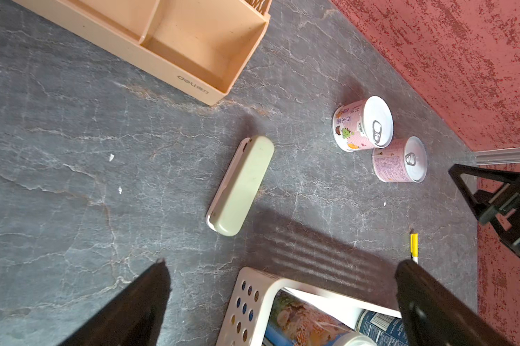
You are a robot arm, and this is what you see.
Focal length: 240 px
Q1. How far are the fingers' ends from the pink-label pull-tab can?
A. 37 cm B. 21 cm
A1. A.

